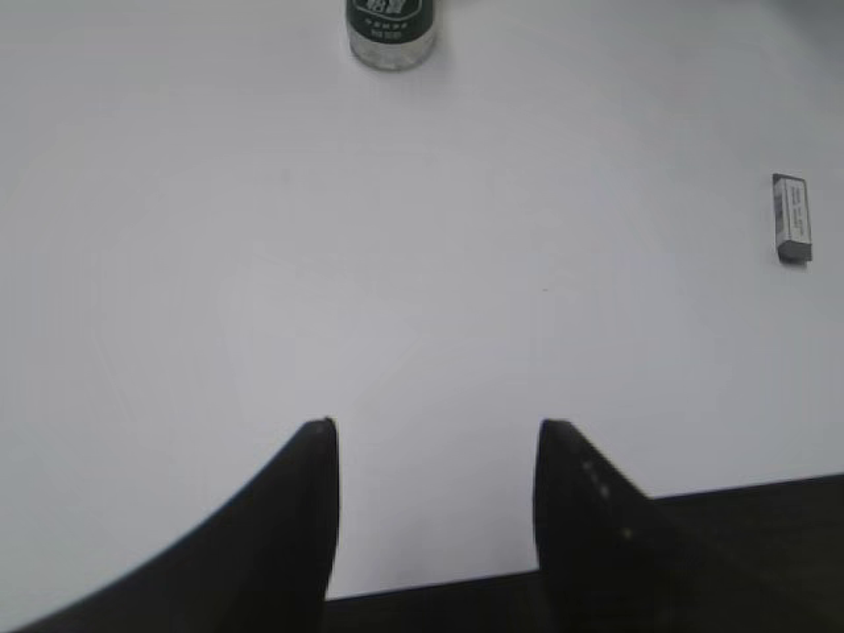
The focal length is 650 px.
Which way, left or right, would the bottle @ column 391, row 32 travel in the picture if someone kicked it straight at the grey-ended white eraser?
right
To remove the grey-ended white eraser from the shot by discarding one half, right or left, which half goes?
right
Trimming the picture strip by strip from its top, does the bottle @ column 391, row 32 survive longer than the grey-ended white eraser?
no
